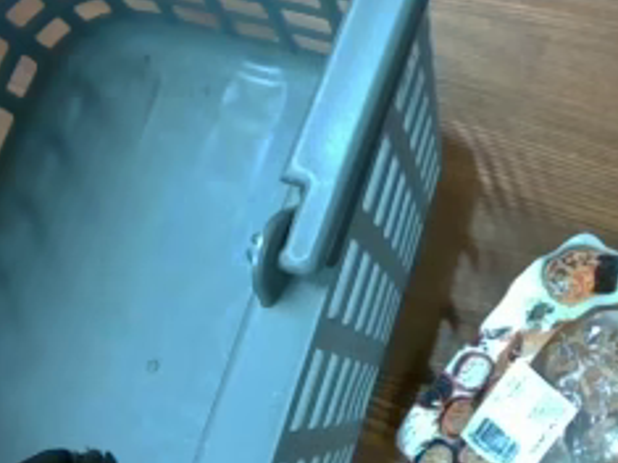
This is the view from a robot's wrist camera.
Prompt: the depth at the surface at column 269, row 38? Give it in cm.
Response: 47.5 cm

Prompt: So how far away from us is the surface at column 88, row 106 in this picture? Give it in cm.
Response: 52.0 cm

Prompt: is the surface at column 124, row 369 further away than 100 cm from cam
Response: No

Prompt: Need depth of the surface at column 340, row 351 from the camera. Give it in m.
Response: 0.301 m

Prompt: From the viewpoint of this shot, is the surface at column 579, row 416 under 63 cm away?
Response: Yes

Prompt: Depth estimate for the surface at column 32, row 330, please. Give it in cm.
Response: 50.1 cm

